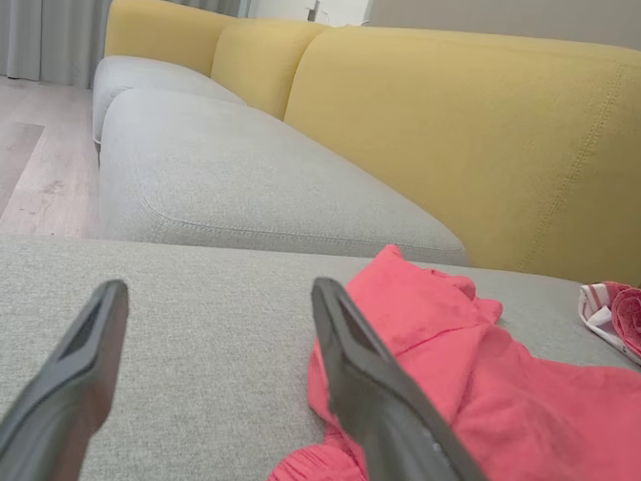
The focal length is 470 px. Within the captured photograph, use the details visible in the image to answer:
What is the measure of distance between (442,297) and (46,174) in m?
1.53

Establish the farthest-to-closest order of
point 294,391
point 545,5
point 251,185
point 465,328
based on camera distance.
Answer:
1. point 545,5
2. point 251,185
3. point 465,328
4. point 294,391

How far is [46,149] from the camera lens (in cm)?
170.3

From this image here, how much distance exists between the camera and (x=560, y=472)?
218 millimetres

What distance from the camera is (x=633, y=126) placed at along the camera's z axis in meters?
0.76

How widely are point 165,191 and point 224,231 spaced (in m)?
0.11

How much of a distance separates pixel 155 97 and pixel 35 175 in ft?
1.85

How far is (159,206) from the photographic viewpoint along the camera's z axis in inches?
23.79

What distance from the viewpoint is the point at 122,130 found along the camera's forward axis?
996 mm

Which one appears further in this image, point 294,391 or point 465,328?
point 465,328

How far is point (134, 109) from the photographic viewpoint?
3.691 feet

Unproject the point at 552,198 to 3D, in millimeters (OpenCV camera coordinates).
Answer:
(345, -62, 796)

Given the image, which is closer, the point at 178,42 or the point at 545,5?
the point at 545,5

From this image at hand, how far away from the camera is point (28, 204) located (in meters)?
1.22

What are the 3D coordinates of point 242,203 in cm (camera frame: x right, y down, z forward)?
(-10.9, -5.2, 65.3)

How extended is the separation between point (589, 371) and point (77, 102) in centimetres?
295.6

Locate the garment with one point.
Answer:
(560,446)

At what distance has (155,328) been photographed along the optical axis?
274mm
